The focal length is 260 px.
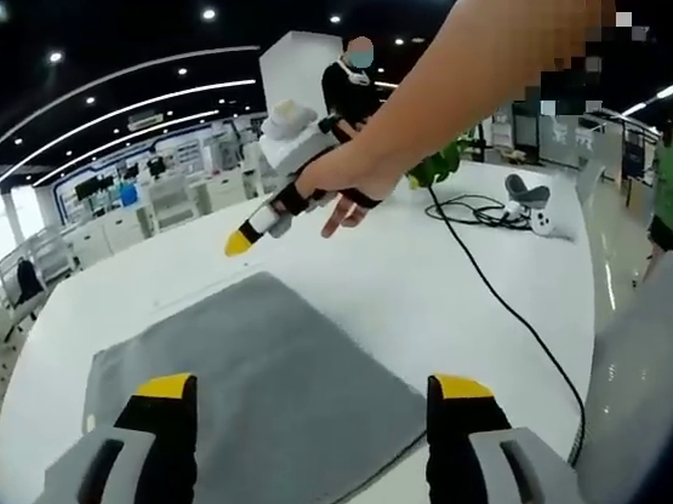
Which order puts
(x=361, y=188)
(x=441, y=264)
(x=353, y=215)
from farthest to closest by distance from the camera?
(x=441, y=264) → (x=353, y=215) → (x=361, y=188)

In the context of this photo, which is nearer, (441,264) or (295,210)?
(295,210)

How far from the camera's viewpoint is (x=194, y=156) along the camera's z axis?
16.957 ft

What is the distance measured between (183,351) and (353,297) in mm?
258

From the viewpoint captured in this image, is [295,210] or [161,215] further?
[161,215]

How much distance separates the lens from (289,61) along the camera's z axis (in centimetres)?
290.0

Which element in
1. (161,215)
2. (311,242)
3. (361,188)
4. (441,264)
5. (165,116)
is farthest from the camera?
(165,116)

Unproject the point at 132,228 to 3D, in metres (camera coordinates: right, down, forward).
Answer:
(-2.120, -0.276, 2.065)

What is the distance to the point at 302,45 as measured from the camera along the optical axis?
106.56 inches

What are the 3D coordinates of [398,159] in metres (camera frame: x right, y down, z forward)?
(0.056, -0.084, 0.217)

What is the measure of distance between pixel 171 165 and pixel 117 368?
625.4 cm

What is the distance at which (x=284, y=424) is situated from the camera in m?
0.196

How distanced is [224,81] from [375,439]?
610.2cm

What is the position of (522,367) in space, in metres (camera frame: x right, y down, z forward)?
(0.209, 0.124, 0.208)

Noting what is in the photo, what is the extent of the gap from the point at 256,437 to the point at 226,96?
6558 millimetres

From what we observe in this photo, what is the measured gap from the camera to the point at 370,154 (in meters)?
0.223

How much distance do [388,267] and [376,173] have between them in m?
0.232

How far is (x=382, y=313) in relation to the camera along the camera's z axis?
1.091ft

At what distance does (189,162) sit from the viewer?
5.114 m

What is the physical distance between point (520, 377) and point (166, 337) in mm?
473

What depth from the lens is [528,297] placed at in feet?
1.008

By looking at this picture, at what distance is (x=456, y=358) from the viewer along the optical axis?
0.245 meters

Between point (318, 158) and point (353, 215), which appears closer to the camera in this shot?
point (318, 158)
